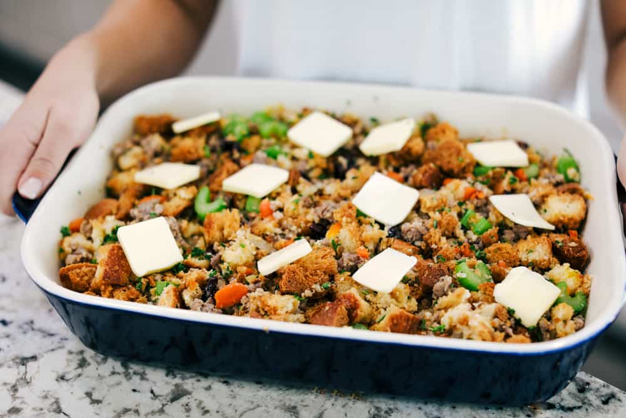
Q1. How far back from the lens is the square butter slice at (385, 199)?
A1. It's roughly 22.8 inches from the lens.

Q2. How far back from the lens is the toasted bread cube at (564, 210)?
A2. It's roughly 22.0 inches from the lens.

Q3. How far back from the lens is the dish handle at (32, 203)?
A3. It's roughly 22.7 inches from the lens.

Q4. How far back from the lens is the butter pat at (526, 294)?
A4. It's roughly 19.9 inches from the lens.

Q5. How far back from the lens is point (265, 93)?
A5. It's roughly 26.6 inches from the lens.

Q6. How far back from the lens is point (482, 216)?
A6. It's roughly 22.6 inches from the lens.

